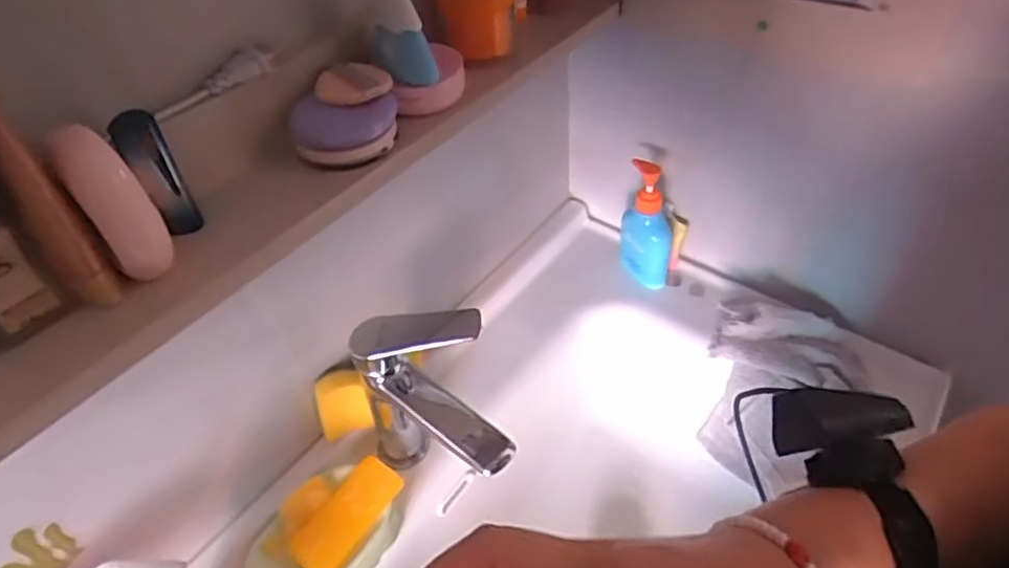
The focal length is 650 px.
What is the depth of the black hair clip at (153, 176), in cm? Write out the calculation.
Edge pixels: (120, 112), (198, 230)
Real size: about 8.3 cm
Size in the image = sqrt((198 - 120)^2 + (230 - 112)^2) = 141 px
Distance from the camera = focal length * real size / size in the image = 650 * 8.3 / 141 = 38.3 cm
